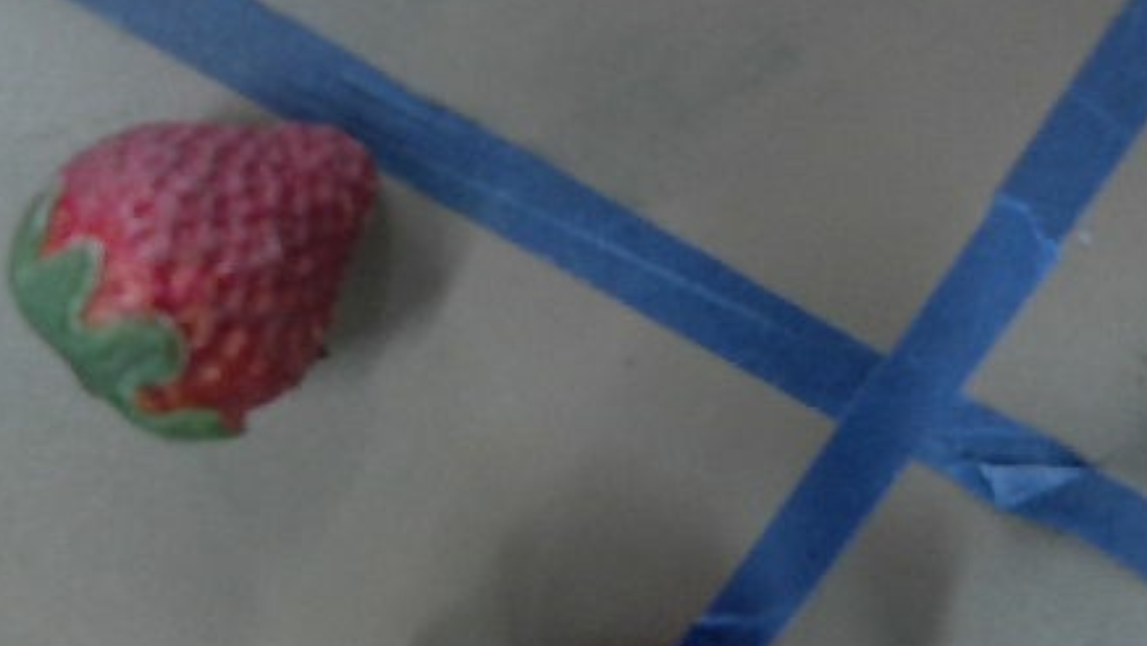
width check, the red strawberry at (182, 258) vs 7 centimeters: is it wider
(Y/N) N
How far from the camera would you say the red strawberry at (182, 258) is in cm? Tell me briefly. The depth at the red strawberry at (182, 258) is 11.1 centimeters.
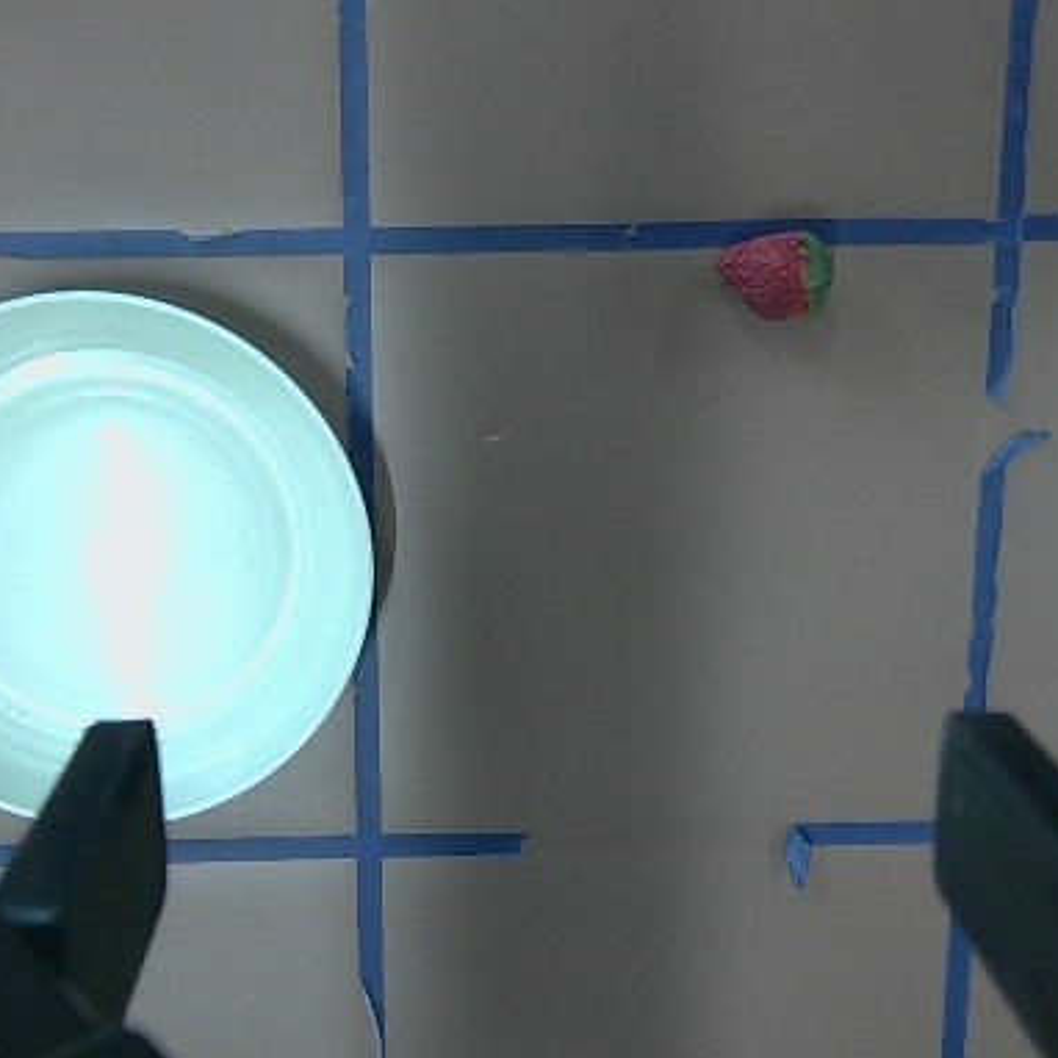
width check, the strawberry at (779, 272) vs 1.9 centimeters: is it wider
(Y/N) Y
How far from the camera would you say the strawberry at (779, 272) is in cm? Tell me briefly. The depth at the strawberry at (779, 272) is 44.0 centimeters.
